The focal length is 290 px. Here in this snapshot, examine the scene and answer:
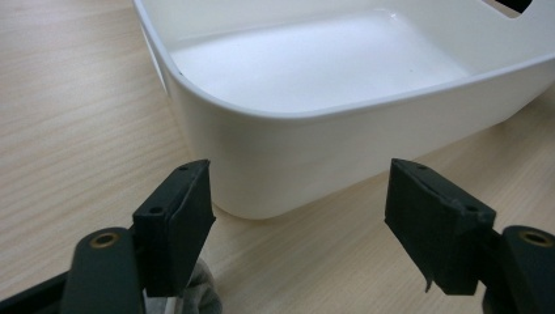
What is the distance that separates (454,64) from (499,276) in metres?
0.272

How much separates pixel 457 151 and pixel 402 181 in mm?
159

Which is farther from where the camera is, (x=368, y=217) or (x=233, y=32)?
(x=233, y=32)

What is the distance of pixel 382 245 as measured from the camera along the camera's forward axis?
163 millimetres

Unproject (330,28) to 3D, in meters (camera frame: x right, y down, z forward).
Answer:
(0.052, -0.128, 0.281)

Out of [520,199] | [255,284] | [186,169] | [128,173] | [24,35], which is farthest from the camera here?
[24,35]

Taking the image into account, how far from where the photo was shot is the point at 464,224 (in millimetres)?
66

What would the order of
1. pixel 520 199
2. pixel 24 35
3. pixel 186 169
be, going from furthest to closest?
pixel 24 35, pixel 520 199, pixel 186 169

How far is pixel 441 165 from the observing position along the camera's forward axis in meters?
0.203

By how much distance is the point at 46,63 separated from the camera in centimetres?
21.5

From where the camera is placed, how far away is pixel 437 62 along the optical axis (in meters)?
0.273

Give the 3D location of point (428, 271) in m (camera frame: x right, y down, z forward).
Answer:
(0.041, 0.031, 0.077)

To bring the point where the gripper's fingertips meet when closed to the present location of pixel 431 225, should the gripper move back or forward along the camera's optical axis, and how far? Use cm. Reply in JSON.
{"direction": "back", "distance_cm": 3.8}

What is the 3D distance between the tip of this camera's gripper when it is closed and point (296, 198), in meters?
0.046

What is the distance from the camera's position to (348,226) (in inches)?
6.58

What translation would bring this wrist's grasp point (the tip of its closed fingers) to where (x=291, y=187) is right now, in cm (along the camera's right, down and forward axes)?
(-0.3, 0.8, 2.9)

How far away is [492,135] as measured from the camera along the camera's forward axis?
229mm

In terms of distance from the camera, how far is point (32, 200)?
0.154 meters

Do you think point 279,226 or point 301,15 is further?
point 301,15

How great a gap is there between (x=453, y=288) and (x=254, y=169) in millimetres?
69

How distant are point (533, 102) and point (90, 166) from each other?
1.198 ft

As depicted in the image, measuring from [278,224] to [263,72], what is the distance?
0.425ft

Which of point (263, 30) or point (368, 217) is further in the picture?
point (263, 30)

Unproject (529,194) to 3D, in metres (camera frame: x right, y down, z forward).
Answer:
(0.177, 0.026, 0.198)

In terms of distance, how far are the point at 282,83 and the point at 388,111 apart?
0.134m

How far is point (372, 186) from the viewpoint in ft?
0.609

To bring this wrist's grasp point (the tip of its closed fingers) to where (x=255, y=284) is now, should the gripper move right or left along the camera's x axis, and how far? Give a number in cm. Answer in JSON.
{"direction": "left", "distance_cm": 2.1}
